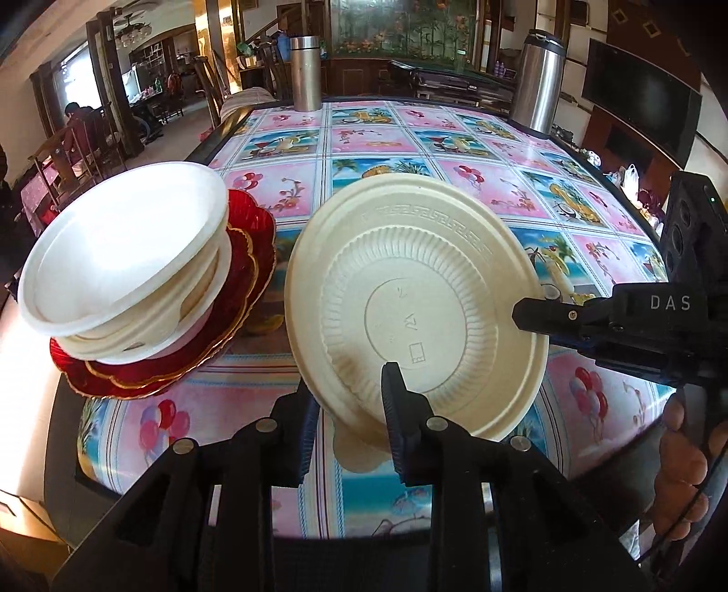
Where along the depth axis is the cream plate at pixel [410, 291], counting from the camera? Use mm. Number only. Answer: 165
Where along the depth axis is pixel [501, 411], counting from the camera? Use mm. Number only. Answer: 125
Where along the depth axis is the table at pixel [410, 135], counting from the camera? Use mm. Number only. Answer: 415
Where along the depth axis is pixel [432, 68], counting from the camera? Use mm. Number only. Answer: 1454
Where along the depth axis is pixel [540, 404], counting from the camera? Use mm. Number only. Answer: 142
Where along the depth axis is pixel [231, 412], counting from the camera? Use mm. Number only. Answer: 146
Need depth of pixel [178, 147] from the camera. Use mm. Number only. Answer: 2573
